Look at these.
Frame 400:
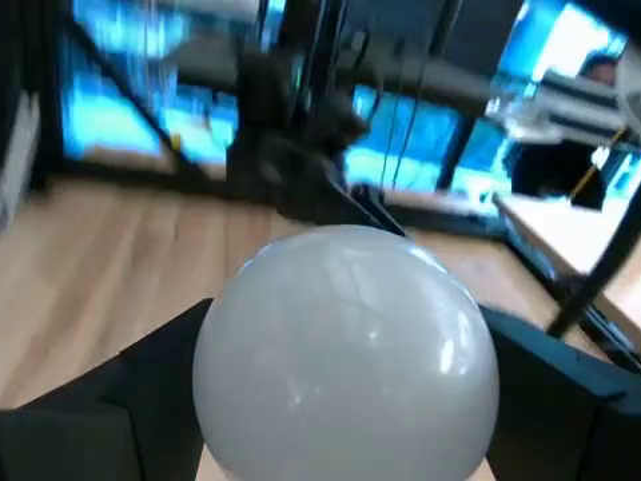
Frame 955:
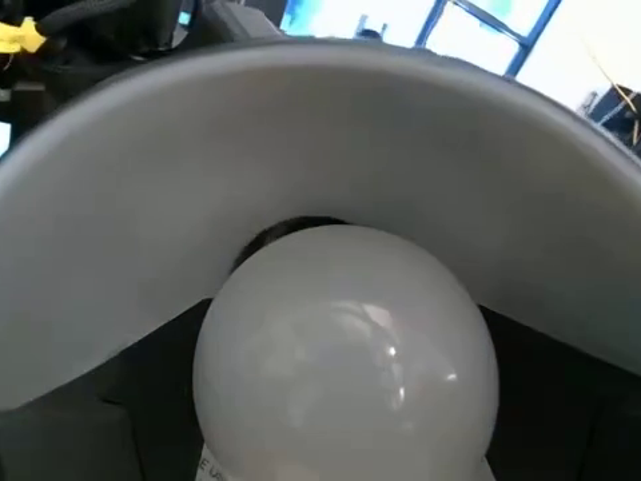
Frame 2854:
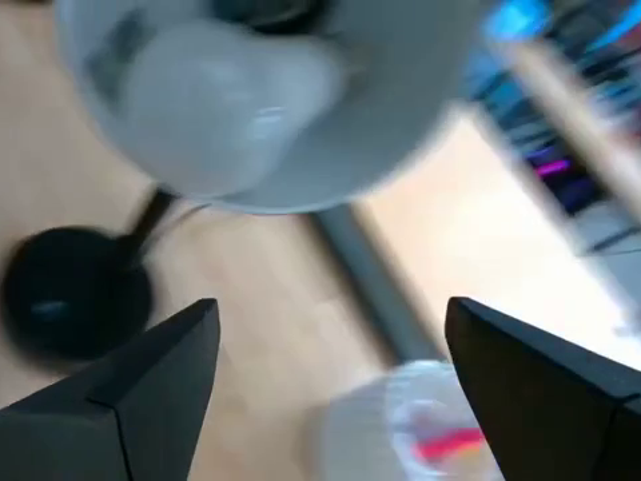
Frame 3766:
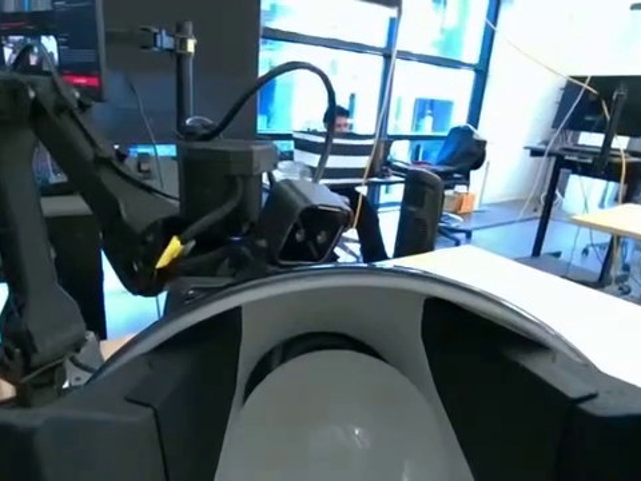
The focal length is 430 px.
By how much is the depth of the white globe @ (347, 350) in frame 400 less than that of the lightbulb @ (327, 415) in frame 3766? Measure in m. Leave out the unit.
0.037
